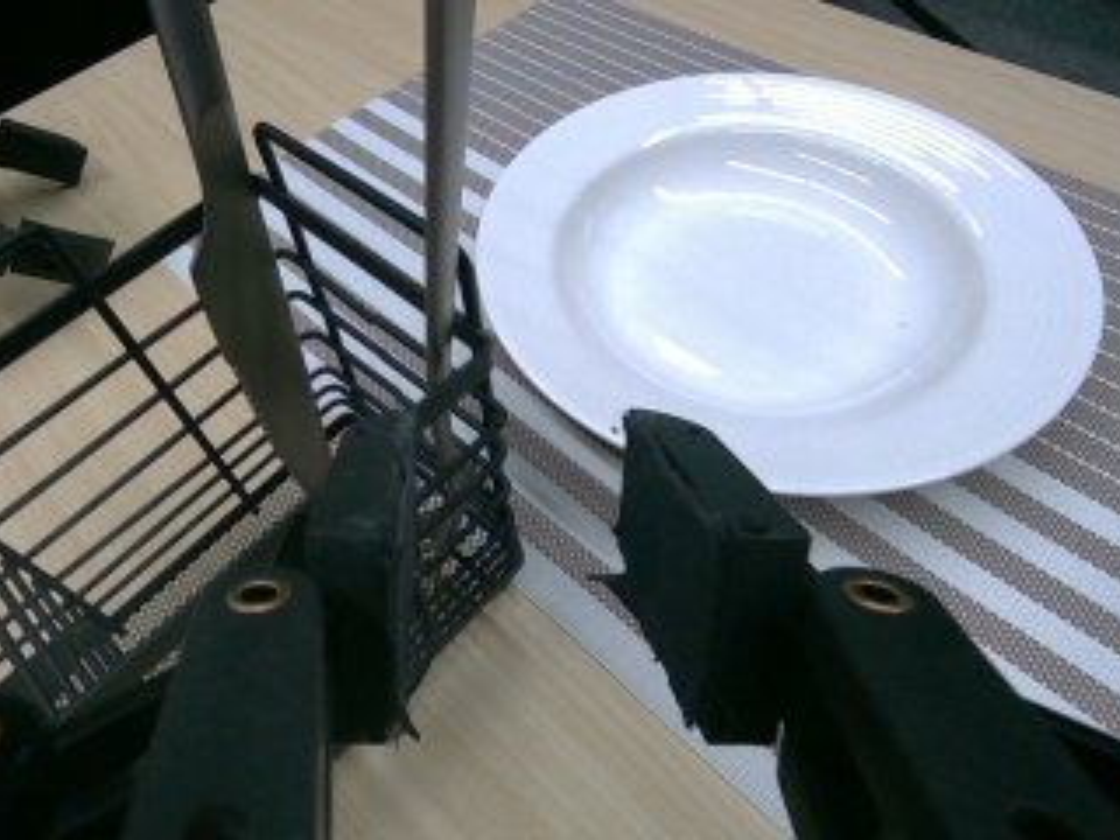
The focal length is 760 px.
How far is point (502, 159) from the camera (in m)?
0.37
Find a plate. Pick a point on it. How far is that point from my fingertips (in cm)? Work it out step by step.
Where the fingertips would meet: pixel (514, 463), depth ≈ 11.2 cm
Plate: pixel (796, 264), depth ≈ 30.4 cm
Ahead = object depth - fingertip depth = 30.4 - 11.2 = 19.2 cm
Right of the fingertips ≈ 12.8 cm
Down from the fingertips ≈ -6.9 cm
Total distance = √(ahead² + right² + down²) = √(19.2² + 12.8² + (-6.9)²) = 24.1 cm
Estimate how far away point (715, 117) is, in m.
0.33
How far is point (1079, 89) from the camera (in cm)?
35.9
